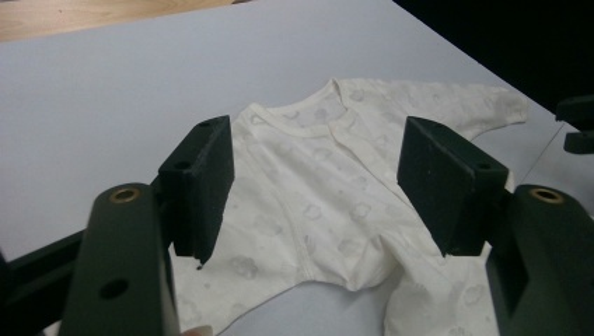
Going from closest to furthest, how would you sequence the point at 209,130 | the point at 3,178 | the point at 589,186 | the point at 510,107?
the point at 209,130, the point at 3,178, the point at 589,186, the point at 510,107

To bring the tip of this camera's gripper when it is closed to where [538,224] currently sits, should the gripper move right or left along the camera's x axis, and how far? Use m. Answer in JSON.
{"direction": "right", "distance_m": 0.047}

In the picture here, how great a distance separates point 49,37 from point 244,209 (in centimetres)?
25.2

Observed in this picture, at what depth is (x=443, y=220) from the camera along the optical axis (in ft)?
0.29

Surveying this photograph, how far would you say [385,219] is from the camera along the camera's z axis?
25.5cm

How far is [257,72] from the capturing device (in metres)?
0.33

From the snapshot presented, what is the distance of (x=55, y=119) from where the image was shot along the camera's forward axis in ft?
0.77

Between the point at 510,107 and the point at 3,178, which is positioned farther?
the point at 510,107

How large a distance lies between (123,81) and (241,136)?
0.12m

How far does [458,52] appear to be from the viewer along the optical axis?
1.577 feet

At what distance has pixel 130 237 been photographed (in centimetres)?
6.2

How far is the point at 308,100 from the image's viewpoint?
0.32 m

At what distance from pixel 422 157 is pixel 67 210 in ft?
0.71

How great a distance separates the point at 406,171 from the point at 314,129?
0.599 ft

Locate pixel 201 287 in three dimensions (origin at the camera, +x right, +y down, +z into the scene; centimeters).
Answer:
(-6.0, 7.5, 19.0)

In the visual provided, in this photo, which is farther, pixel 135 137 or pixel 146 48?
pixel 146 48

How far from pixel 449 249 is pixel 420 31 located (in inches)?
19.45

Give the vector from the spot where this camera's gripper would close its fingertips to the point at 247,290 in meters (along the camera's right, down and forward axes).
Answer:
(-0.037, 0.083, 0.087)

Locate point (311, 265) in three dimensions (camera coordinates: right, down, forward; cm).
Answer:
(1.1, 6.9, 21.5)

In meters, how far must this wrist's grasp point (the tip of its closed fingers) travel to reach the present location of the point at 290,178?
0.15

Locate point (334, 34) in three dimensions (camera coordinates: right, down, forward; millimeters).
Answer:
(51, -182, 412)

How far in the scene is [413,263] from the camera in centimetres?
23.8

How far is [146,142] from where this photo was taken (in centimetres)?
24.2

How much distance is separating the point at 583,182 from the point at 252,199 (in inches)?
15.48

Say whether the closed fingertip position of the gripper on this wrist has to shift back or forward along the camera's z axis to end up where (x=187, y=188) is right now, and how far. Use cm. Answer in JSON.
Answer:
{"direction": "back", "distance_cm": 3.1}

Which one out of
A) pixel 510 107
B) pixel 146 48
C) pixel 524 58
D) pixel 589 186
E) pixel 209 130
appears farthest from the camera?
pixel 524 58

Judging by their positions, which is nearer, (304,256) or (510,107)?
(304,256)
